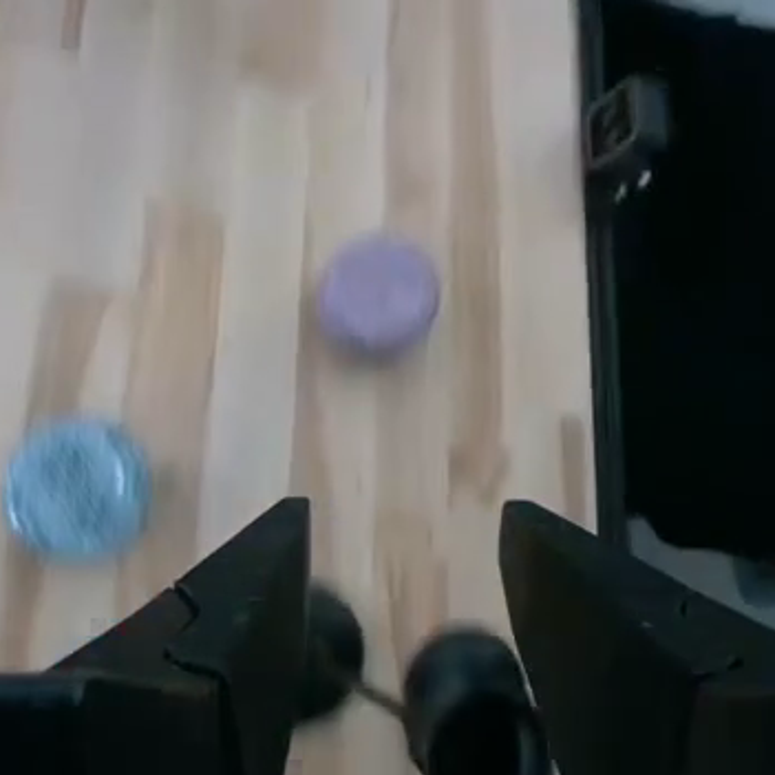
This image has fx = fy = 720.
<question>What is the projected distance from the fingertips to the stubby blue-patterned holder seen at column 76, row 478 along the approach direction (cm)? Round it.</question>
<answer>Roughly 19 cm ahead of the tips.</answer>
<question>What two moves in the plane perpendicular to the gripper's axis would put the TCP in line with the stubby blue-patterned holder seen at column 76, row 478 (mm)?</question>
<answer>The gripper should go 132 mm left and 86 mm down.</answer>
